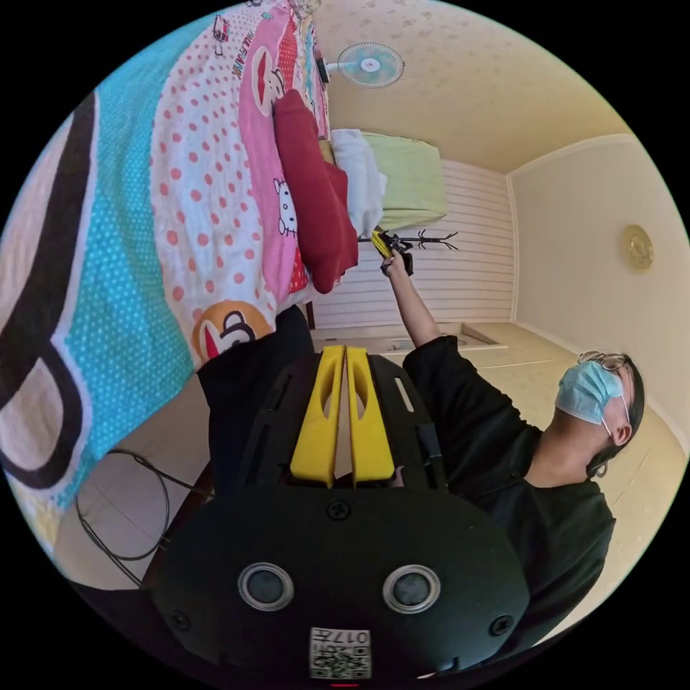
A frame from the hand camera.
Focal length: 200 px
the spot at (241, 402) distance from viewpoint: 1.0ft
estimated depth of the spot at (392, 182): 4.9ft
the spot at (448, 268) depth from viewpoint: 7.0ft
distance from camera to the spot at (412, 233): 6.4ft
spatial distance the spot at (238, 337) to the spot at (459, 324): 9.3ft
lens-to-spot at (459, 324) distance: 8.1ft
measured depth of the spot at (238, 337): 0.5ft
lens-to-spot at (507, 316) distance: 7.9ft
